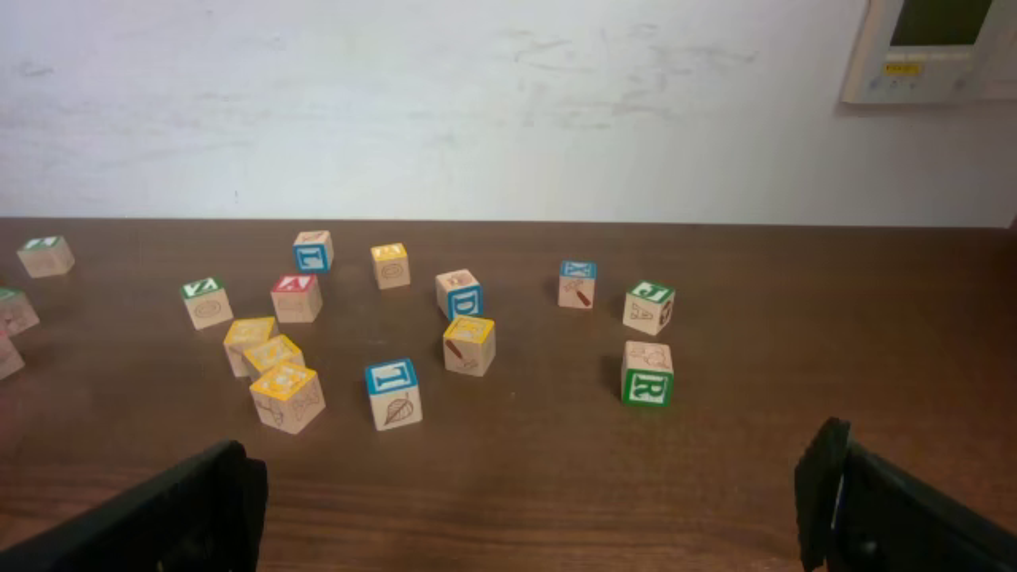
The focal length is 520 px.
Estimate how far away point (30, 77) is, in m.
0.565
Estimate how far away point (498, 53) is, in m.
0.537
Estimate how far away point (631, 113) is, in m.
0.564
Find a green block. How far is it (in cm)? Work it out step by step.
Position in the image: (647, 390)
Edge pixels: (626, 386), (673, 390)
Span in the image = sqrt((673 - 626)**2 + (390 - 386)**2) = 47 px
Real span ~ 3.1 cm
Depth = focal length * real span / span in the image = 520 * 3.1 / 47 = 34.3 cm
